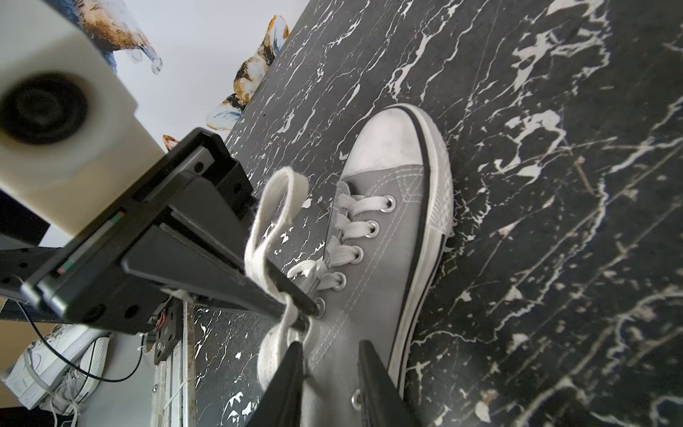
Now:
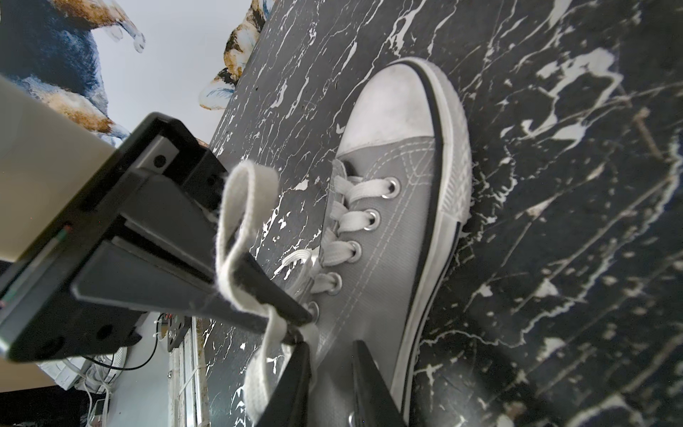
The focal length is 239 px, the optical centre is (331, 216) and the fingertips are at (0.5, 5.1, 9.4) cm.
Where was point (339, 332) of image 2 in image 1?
[342, 323]
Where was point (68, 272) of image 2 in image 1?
[121, 249]
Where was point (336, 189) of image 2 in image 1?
[340, 205]
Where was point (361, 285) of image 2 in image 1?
[363, 283]
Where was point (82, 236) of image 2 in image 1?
[135, 220]
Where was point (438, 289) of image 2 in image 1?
[426, 295]
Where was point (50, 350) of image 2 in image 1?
[93, 316]
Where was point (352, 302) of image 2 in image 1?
[355, 297]
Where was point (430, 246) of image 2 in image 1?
[420, 252]
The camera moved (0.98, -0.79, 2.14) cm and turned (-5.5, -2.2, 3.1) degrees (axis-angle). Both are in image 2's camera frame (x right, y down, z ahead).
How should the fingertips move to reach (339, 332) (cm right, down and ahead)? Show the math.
In image 1: (342, 323)
Lens distortion: small
Without the rotation = (342, 323) rotated by (5.5, 2.2, -3.1) degrees = (356, 296)
Parallax in y = 296 - 332 = -36 px
Pixels from centre = 296 - 216 = 80 px
Depth = (focal length * move down - pixels from centre * move ahead) / parallax = (239 * (-0.79) - 80 * 2.14) / (-36) = (-188.81 - 171.2) / (-36) = -360.01 / (-36) = 10.0 cm
Right of the camera ≈ 0.3 cm
Down from the camera ≈ 4.5 cm
Offset = (right, down, depth) - fingertips = (0.3, 4.5, 10.0) - (0.5, 5.1, 9.4) = (-0.2, -0.6, 0.6) cm
Between the fingers? maybe
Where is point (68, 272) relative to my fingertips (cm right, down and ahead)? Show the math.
In image 1: (121, 249)
Lens distortion: small
Without the rotation = (121, 249) rotated by (5.5, 2.2, -3.1) degrees = (140, 236)
Parallax in x = 140 - 68 = 72 px
Pixels from centre = 140 - 331 = -191 px
Depth = (focal length * move right - pixels from centre * move ahead) / parallax = (239 * 0.98 - (-191) * 2.14) / 72 = (234.22 - (-408.74)) / 72 = 642.96 / 72 = 8.9 cm
Right of the camera = (x - centre x) * depth / focal length = (68 - 331) * 8.9 / 239 = -9.8 cm
Down from the camera = (y - centre y) * depth / focal length = (272 - 216) * 8.9 / 239 = 2.1 cm
Offset = (right, down, depth) - fingertips = (-9.8, 2.1, 8.9) - (0.5, 5.1, 9.4) = (-10.3, -3.0, -0.5) cm
Between the fingers? no
